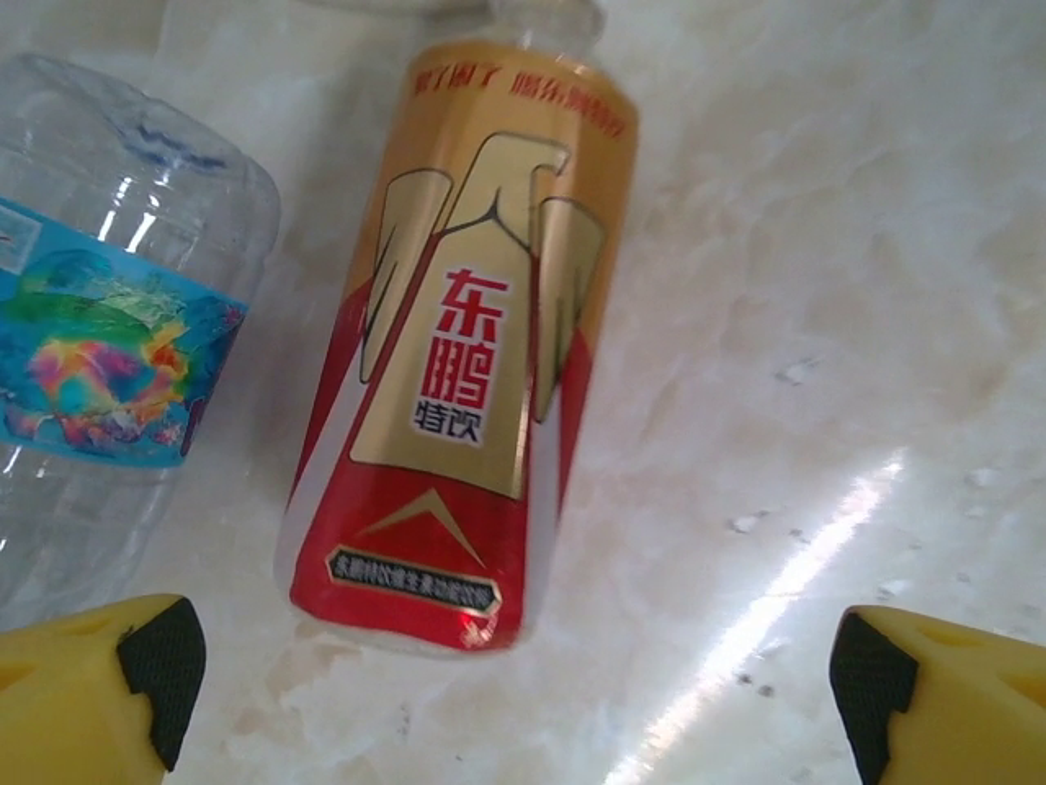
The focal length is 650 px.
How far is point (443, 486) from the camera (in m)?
0.139
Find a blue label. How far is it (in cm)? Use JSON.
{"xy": [115, 344], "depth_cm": 14.2}
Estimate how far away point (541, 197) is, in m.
0.142
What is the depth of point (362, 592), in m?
0.138
